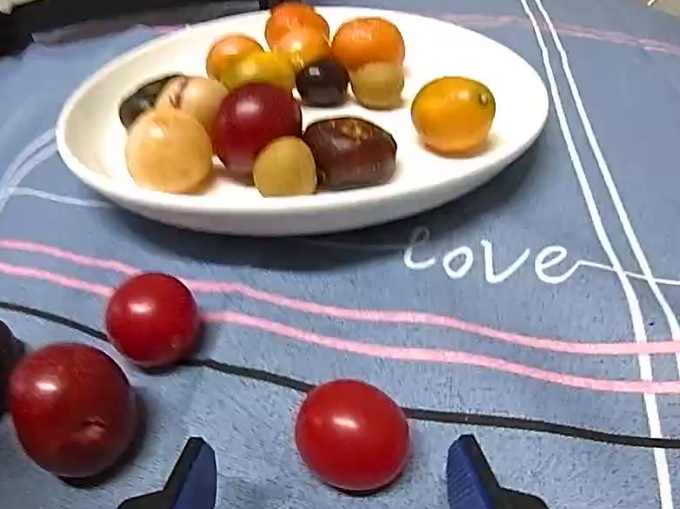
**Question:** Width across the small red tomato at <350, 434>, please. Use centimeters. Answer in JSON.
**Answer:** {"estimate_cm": 3.1}

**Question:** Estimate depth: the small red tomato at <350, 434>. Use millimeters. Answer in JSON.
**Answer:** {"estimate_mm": 129}

